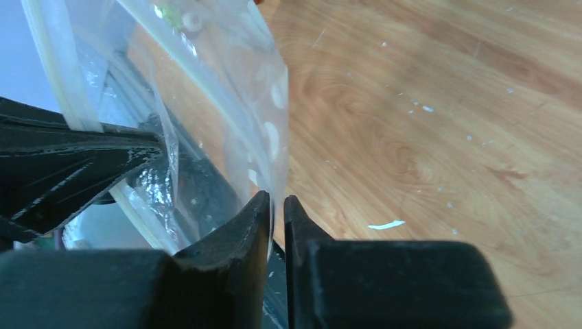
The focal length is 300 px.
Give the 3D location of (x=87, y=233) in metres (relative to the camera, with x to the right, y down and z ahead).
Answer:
(-0.504, 0.178, 0.733)

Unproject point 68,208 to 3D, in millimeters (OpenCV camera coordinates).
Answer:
(-126, 26, 167)

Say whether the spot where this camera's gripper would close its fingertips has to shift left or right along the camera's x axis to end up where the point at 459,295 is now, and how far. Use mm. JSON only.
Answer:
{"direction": "right", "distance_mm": 24}

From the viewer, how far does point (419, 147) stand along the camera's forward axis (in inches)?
9.64

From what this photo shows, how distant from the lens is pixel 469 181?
223mm

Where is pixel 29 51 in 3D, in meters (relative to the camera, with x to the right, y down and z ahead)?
(-0.436, -0.188, 0.492)

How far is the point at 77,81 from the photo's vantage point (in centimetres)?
14.9

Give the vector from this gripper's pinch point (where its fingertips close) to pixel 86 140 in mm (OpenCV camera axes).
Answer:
(-98, -29, 1)

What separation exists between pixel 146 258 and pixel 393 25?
0.906 feet

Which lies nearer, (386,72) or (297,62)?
(386,72)

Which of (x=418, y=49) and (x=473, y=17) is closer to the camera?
(x=473, y=17)

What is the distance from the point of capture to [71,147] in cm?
14.4

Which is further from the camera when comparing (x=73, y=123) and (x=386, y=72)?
(x=386, y=72)

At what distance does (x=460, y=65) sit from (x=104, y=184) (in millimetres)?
261

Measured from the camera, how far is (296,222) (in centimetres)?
10.0

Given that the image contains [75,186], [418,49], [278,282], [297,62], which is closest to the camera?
[75,186]

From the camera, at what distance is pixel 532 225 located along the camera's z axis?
0.660 feet

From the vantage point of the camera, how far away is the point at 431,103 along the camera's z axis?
0.237 m

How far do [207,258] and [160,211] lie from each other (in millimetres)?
141

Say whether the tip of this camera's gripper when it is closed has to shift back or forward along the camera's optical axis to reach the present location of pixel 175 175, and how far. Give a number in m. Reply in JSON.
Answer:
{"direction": "forward", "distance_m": 0.043}

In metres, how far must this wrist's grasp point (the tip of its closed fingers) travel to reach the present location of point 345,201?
0.154

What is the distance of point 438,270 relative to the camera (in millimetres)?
32

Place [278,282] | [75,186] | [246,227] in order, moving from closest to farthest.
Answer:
[246,227]
[75,186]
[278,282]

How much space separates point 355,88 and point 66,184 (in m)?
0.234

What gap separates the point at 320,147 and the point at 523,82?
16.9cm

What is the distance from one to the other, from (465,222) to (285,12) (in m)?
0.273

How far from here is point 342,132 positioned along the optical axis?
0.944ft
